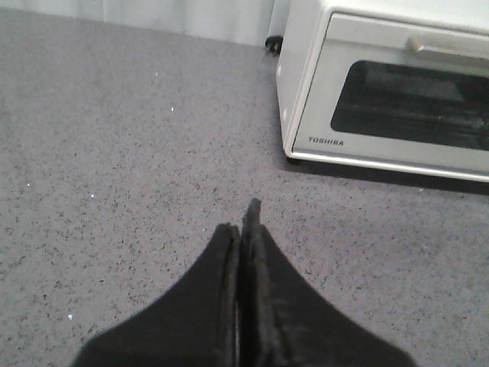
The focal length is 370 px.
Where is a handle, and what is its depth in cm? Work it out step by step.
Position in the image: (467, 51)
Endpoints: (447, 63), (450, 38)
Size in pixels = √((450 - 447)² + (63 - 38)²) = 25 px
True size ≈ 2.2 cm
Depth = focal length · true size / size in pixels = 370 · 2.2 / 25 = 32.6 cm
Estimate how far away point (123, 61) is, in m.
0.61
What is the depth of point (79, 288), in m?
0.31
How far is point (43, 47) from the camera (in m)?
0.61
